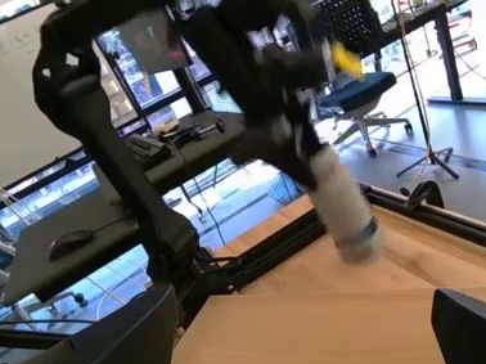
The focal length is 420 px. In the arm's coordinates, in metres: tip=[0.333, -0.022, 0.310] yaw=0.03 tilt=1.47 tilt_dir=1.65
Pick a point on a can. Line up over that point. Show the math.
Can: at (346, 216)
Where the gripper would land: below the picture
Error right in the picture: about 0.007 m
Error up in the picture: about 0.382 m
Picture right, in the arm's axes = (cos(yaw), sin(yaw)) = (cos(0.03), sin(0.03)) = (1.000, 0.030)
Picture up, in the arm's axes = (-sin(yaw), cos(yaw)) = (-0.030, 1.000)
Move = error right * picture right + error up * picture up = 0.007 * (1.000, 0.030) + 0.382 * (-0.030, 1.000) = (-0.004, 0.382) m
Goal = tip + move = (0.333, -0.022) + (-0.004, 0.382) = (0.329, 0.360) m
Distance to move = sqrt((-0.004)^2 + 0.382^2) = 0.382 m
Lined up to begin with (within 0.02 m)? 0.382 >= 0.02, so no
